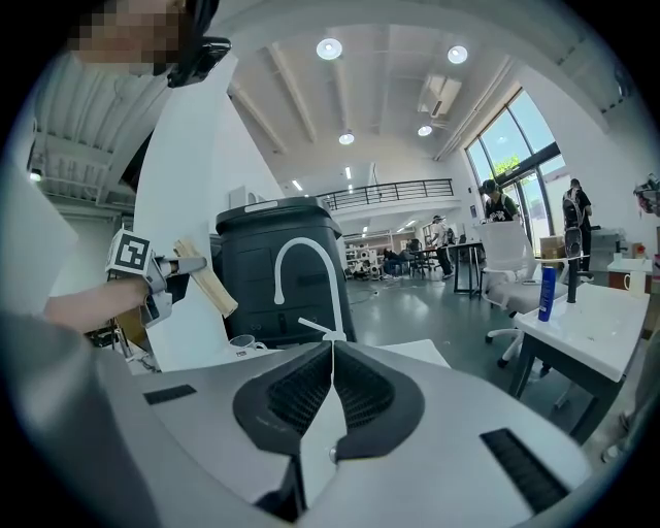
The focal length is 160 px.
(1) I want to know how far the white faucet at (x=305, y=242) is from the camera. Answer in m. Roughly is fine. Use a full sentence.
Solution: The distance between the lens and the white faucet at (x=305, y=242) is 0.36 metres.
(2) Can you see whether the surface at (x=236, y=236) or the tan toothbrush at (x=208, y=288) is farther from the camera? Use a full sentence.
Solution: Of the surface at (x=236, y=236) and the tan toothbrush at (x=208, y=288), the one sitting further away is the surface at (x=236, y=236).
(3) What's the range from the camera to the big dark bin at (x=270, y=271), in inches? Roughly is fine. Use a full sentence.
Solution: In camera coordinates, the big dark bin at (x=270, y=271) has a depth of 23 inches.
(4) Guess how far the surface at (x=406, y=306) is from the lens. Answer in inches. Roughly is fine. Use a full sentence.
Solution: The distance from the camera to the surface at (x=406, y=306) is 82 inches.
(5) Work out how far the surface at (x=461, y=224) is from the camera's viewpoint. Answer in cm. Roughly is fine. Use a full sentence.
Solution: From the lens, the surface at (x=461, y=224) is about 481 centimetres away.
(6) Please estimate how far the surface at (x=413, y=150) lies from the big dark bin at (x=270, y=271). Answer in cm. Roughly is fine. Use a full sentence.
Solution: The segment joining the surface at (x=413, y=150) and the big dark bin at (x=270, y=271) has a length of 679 centimetres.
